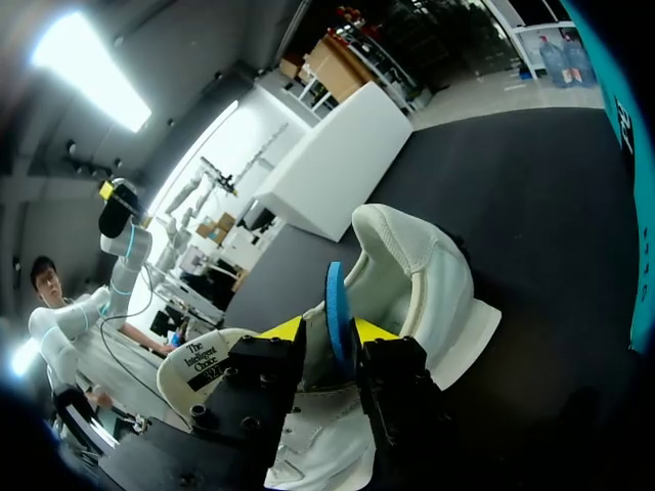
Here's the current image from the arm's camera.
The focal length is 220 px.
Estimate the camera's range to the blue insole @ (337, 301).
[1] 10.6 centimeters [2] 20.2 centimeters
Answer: 1
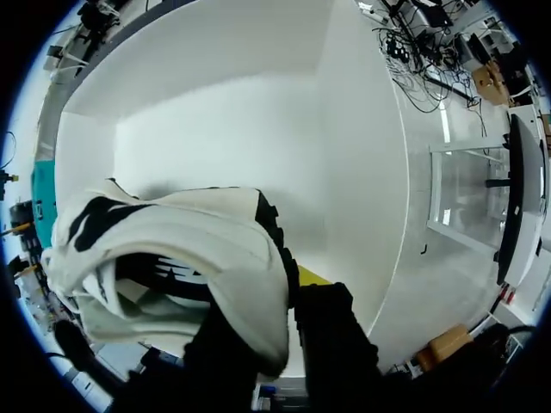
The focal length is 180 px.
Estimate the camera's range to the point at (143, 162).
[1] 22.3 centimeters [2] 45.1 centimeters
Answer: 1
